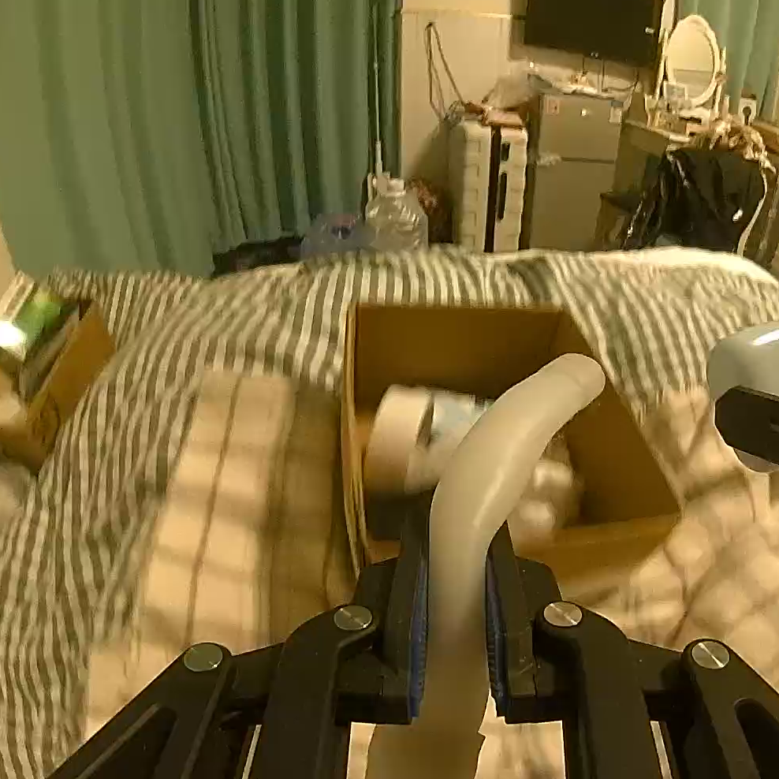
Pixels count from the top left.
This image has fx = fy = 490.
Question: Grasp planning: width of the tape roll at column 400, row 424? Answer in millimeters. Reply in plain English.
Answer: Just about 37 mm.

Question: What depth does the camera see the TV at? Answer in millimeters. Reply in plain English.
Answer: The TV sits about 1693 mm away.

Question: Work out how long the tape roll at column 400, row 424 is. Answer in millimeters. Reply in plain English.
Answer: About 76 mm, I think.

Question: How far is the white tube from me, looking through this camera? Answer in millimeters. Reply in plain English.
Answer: Looks like 105 mm.

